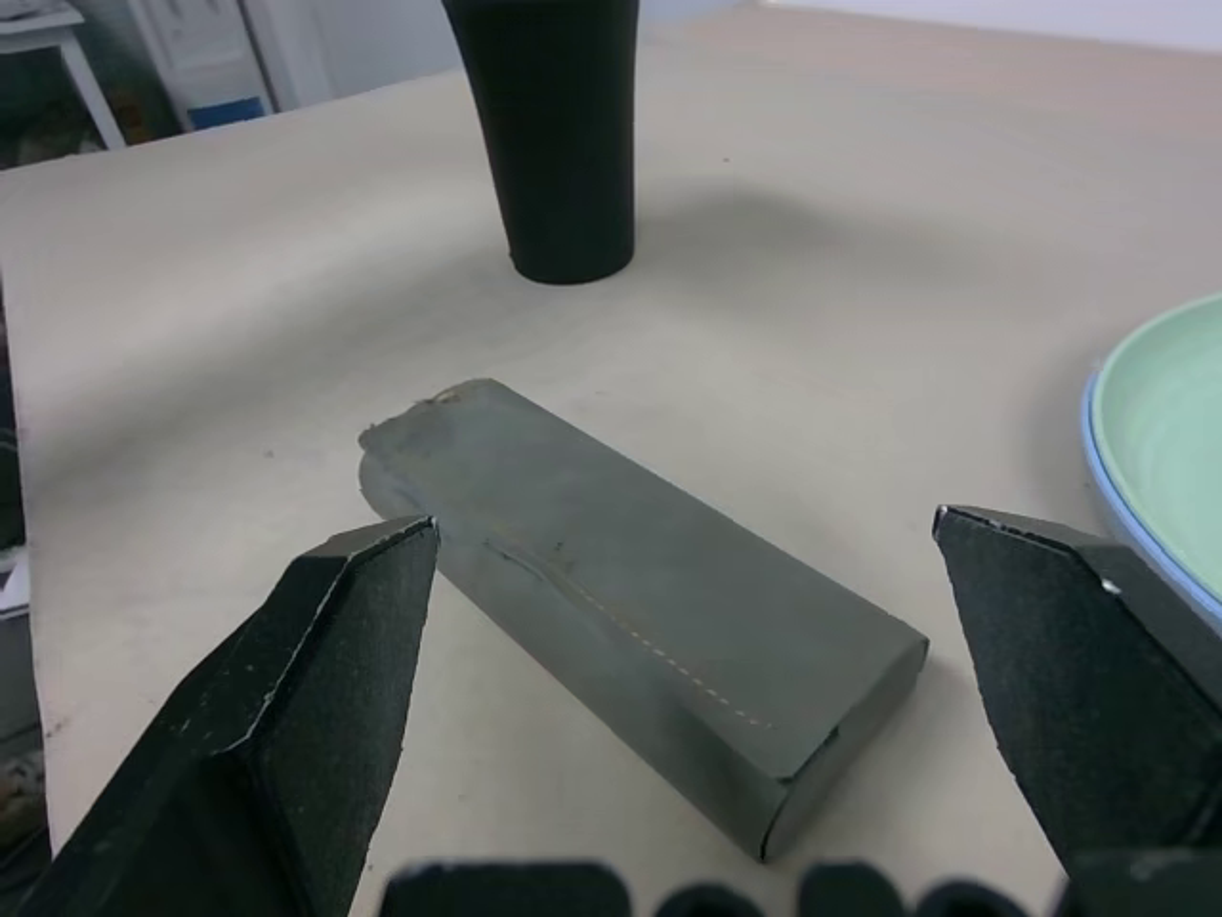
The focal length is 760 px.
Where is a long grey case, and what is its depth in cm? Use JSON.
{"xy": [640, 614], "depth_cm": 15.4}
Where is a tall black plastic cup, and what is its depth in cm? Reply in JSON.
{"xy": [556, 125], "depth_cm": 27.8}
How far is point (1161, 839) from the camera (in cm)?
6.3
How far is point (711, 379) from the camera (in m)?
0.267
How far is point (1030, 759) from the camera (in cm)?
8.1
